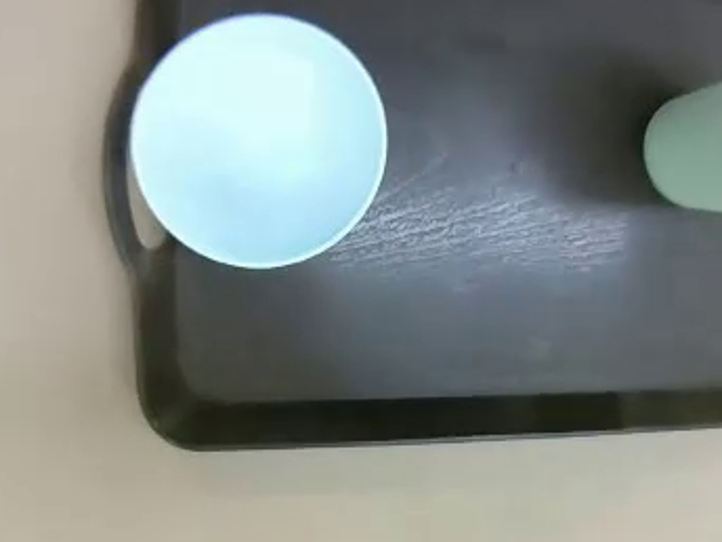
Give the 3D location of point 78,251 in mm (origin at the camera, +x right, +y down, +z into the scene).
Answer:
(-151, -14, 391)

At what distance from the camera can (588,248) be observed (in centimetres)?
42.5

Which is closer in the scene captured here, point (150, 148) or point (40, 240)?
point (150, 148)

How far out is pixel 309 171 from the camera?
1.281 ft

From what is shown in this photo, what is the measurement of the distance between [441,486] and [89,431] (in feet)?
0.67

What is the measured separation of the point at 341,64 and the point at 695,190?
0.20 metres

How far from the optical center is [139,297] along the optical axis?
14.93 inches

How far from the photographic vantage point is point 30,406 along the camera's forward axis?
1.285ft

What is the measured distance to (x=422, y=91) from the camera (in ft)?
1.33

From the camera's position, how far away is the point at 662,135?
40.3 cm

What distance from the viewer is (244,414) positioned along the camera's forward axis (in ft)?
1.31

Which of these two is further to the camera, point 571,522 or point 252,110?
point 571,522

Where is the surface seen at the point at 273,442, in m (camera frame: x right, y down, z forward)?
(-0.046, 0.088, 0.387)

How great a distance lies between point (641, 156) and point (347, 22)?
0.18 m

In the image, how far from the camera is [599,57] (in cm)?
41.8

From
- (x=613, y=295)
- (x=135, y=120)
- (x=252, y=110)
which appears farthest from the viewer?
(x=613, y=295)

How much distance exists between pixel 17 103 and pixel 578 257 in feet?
1.06

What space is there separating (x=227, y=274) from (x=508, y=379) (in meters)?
0.17

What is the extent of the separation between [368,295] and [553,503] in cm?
17.1

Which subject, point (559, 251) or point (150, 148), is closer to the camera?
point (150, 148)

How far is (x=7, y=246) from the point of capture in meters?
0.39

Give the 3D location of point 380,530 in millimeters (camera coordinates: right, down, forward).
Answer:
(11, 149, 422)

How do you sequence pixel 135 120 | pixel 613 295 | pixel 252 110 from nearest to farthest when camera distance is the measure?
1. pixel 135 120
2. pixel 252 110
3. pixel 613 295
